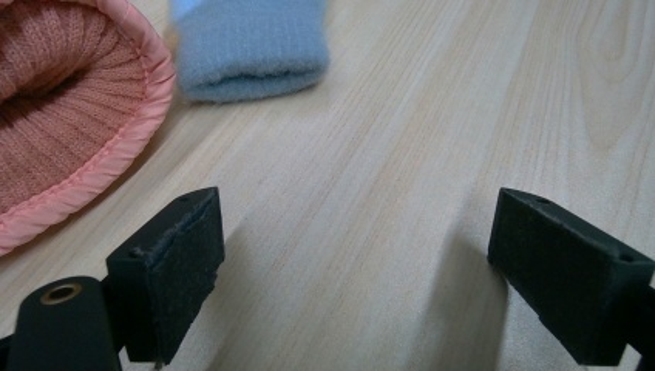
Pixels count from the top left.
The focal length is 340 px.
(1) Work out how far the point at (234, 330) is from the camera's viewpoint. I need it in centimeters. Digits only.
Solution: 9.3
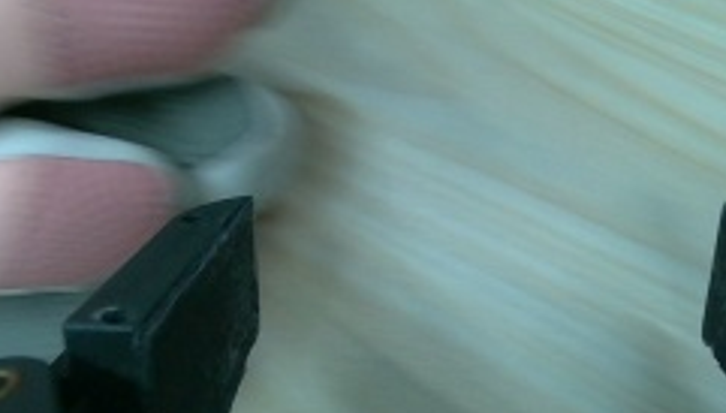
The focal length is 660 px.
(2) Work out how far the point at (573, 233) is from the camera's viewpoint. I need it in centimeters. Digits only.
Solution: 12.7
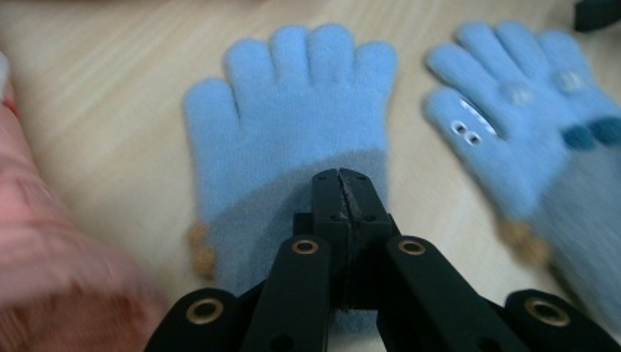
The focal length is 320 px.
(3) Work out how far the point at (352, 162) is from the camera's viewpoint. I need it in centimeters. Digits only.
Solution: 11.0
